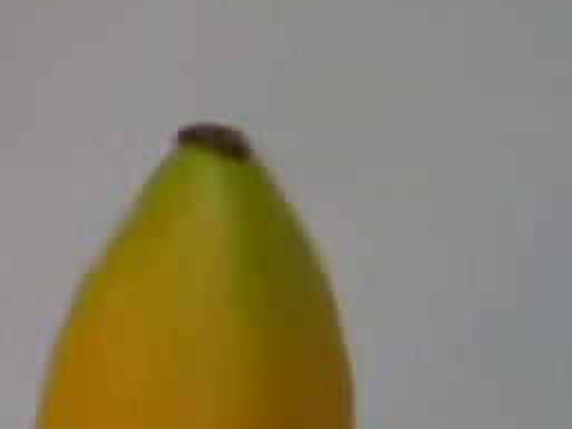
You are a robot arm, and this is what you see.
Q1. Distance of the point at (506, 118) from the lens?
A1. 29.2cm.

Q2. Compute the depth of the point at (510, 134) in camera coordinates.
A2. 29.0cm.

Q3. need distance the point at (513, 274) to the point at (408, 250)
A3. 2.2cm.

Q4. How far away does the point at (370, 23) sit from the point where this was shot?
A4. 31.2cm.

